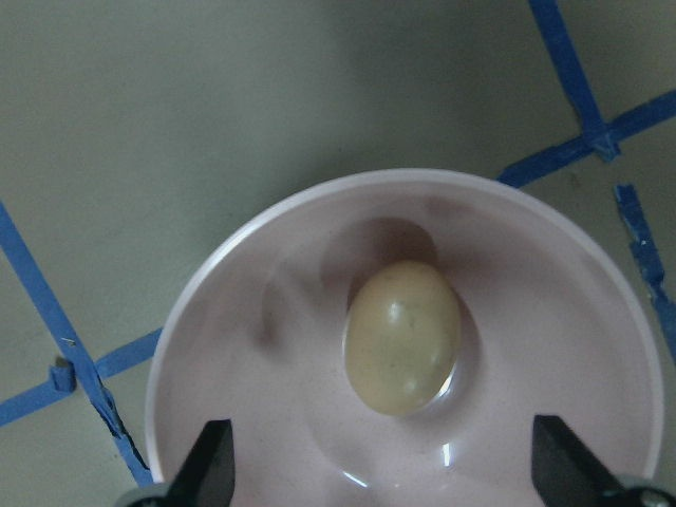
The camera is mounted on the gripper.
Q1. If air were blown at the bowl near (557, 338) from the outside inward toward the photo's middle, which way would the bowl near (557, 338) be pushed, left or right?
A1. Left

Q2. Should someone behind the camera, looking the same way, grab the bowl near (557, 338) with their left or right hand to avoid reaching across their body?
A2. Right

